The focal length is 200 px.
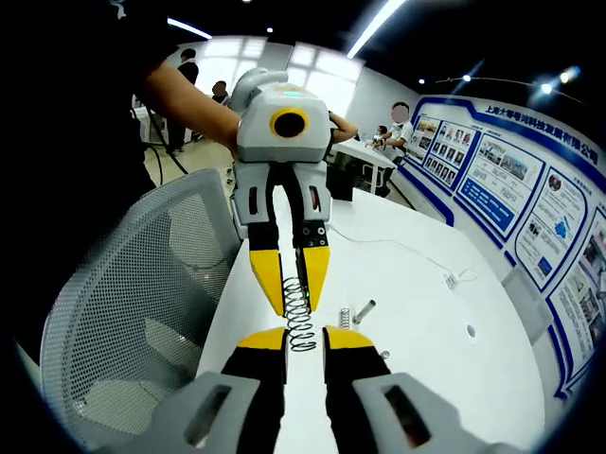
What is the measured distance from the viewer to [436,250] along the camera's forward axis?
0.636 meters

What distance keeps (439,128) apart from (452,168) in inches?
39.75

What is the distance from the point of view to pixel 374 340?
292mm

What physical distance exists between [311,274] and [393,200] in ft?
12.478

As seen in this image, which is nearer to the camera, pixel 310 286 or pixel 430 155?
pixel 310 286

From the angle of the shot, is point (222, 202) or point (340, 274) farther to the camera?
point (340, 274)

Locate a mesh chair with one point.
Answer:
(124, 303)

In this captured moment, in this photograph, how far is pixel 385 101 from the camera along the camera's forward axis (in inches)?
142.27

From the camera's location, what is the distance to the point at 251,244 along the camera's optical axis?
0.140 metres

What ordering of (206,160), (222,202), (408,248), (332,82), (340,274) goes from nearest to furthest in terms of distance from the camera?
(222,202), (340,274), (408,248), (206,160), (332,82)

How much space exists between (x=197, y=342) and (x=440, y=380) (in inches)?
17.47

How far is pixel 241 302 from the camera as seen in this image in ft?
0.943

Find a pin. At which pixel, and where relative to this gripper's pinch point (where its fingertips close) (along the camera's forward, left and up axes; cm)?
(365, 310), offset (16.8, -9.0, -6.1)

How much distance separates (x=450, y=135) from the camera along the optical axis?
7.924 feet

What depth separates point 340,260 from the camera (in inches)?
17.22

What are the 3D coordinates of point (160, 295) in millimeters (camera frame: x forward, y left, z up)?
(209, 198, -84)

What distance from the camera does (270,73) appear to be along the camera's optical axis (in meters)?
0.127

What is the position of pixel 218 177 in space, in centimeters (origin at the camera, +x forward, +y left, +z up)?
(31.4, 15.3, 9.9)

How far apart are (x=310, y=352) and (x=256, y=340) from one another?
210 mm
